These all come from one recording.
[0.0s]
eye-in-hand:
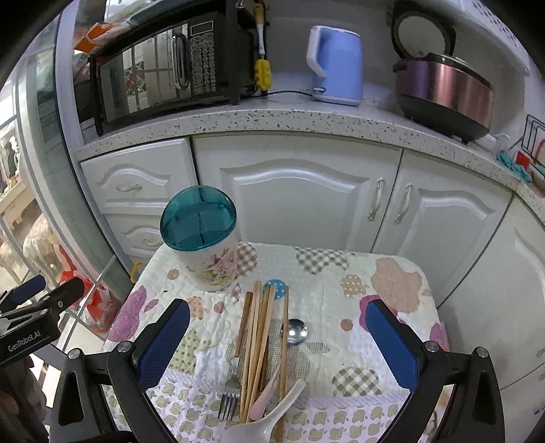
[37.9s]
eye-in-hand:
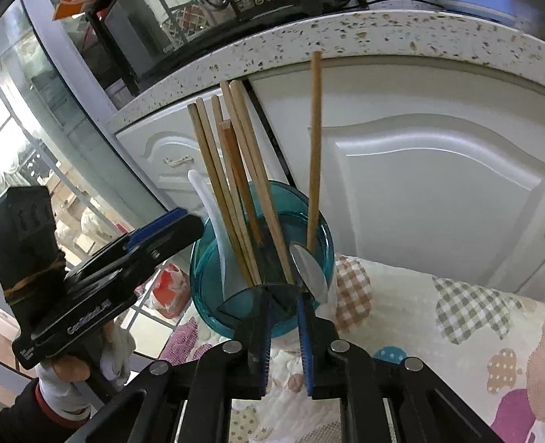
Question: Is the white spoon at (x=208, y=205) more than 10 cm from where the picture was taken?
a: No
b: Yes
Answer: b

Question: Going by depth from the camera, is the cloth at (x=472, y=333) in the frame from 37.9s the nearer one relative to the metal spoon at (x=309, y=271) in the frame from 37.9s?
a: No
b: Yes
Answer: a

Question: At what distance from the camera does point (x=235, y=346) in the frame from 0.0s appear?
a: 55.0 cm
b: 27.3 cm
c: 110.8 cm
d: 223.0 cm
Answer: b

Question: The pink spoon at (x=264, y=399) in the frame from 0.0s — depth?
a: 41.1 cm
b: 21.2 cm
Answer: b

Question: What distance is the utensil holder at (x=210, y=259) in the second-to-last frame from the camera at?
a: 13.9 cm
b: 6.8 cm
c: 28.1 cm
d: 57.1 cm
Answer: c

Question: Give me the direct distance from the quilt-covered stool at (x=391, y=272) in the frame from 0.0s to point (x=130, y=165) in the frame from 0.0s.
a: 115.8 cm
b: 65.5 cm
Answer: b

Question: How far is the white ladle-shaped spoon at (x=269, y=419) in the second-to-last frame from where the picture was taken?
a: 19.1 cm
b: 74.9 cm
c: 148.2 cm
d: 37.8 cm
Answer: a

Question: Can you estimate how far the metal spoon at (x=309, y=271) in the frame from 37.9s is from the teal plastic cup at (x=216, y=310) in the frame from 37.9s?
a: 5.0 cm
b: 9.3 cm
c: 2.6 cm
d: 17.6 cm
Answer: b

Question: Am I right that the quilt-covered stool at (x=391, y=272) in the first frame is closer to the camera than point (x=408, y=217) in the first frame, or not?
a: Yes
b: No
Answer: a

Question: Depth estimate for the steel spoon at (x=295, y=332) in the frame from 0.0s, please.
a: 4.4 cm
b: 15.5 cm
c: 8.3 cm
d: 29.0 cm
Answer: d

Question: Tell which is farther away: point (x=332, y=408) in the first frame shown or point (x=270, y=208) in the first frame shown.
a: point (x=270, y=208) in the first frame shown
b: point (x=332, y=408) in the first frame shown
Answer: a

